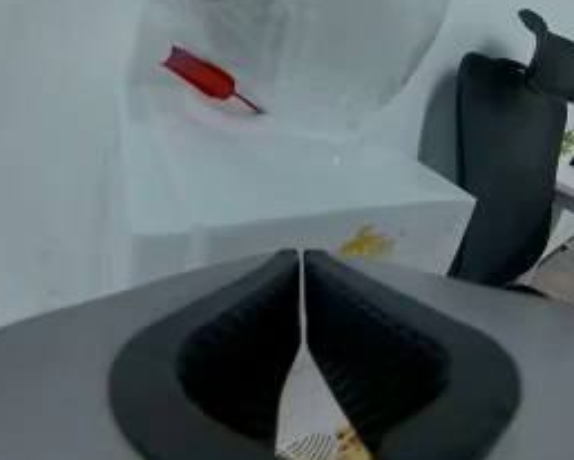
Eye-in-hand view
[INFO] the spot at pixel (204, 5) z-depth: 0.170 m
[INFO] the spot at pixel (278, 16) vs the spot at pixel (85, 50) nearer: the spot at pixel (278, 16)
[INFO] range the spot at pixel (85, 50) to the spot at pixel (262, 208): 0.282 m
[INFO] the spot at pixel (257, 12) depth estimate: 0.166 m
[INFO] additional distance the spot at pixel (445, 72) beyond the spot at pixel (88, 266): 0.120 m
